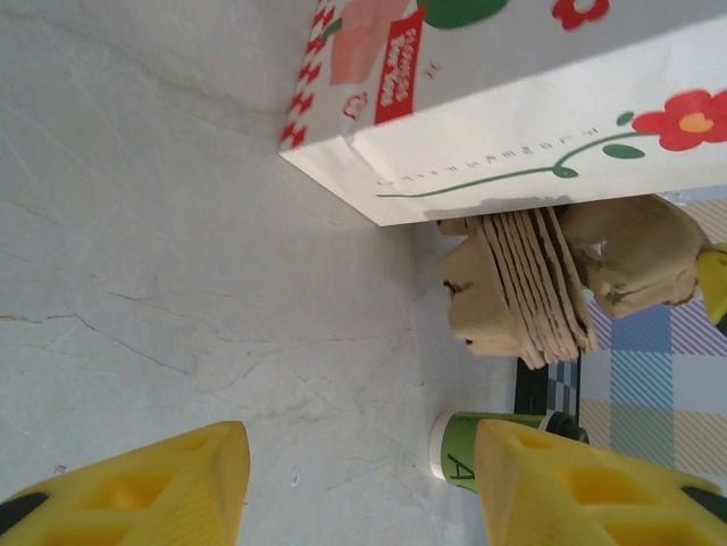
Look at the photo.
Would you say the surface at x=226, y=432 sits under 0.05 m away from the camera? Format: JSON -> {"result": false}
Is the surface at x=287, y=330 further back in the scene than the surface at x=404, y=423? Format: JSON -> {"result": false}
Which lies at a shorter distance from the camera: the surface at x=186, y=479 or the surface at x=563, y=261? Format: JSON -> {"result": "surface at x=186, y=479"}
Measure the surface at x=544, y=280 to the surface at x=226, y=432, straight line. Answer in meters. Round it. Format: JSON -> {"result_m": 0.25}
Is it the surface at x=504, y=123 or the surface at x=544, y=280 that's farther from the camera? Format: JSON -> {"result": "surface at x=544, y=280"}
